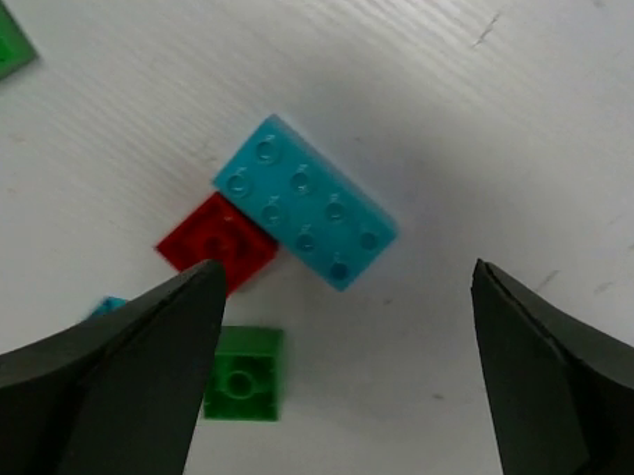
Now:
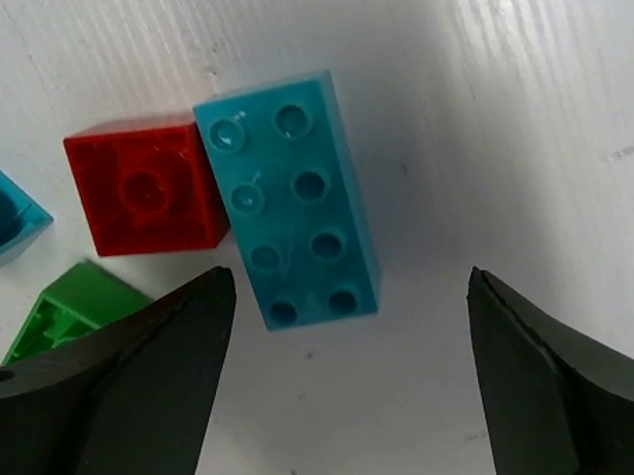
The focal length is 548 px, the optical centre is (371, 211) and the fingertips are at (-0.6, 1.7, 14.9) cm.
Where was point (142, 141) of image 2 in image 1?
[196, 221]
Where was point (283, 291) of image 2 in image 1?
[330, 258]
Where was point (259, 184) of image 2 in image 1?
[275, 202]
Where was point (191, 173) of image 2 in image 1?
[238, 225]
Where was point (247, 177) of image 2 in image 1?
[264, 202]
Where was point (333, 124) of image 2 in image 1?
[292, 138]
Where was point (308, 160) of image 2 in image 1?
[289, 167]
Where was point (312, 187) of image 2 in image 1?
[301, 181]
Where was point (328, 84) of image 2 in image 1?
[275, 119]
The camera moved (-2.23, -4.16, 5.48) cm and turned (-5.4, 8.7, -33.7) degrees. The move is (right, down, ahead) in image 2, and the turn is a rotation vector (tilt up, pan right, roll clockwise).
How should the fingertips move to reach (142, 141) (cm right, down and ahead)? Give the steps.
Match in image 1: (196, 221)
Lens distortion: small
Without the rotation = (196, 221) rotated by (5.4, -8.7, 33.7) degrees = (143, 40)
Parallax in y = 40 - 141 = -101 px
Pixels from centre = 40 - 211 = -171 px
Depth = (focal length * move down - pixels from centre * move ahead) / parallax = (548 * (-4.16) - (-171) * 5.48) / (-101) = (-2279.68 - (-937.08)) / (-101) = -1342.6 / (-101) = 13.3 cm
Right of the camera = (x - centre x) * depth / focal length = (142 - 371) * 13.3 / 548 = -5.6 cm
Down from the camera = (y - centre y) * depth / focal length = (141 - 211) * 13.3 / 548 = -1.7 cm
From the fingertips = (right, down, depth) - fingertips = (-5.6, -1.7, 13.3) - (-0.6, 1.7, 14.9) = (-5.0, -3.4, -1.6) cm
Between the fingers? no
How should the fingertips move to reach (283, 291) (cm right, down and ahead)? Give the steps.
Match in image 1: (330, 258)
Lens distortion: small
Without the rotation = (330, 258) rotated by (5.4, -8.7, 33.7) degrees = (245, 154)
Parallax in y = 154 - 291 = -137 px
Pixels from centre = 154 - 211 = -57 px
Depth = (focal length * move down - pixels from centre * move ahead) / parallax = (548 * (-4.16) - (-57) * 5.48) / (-137) = (-2279.68 - (-312.36)) / (-137) = -1967.32 / (-137) = 14.4 cm
Right of the camera = (x - centre x) * depth / focal length = (283 - 371) * 14.4 / 548 = -2.3 cm
Down from the camera = (y - centre y) * depth / focal length = (291 - 211) * 14.4 / 548 = 2.1 cm
From the fingertips = (right, down, depth) - fingertips = (-2.3, 2.1, 14.4) - (-0.6, 1.7, 14.9) = (-1.7, 0.4, -0.5) cm
Between the fingers? yes
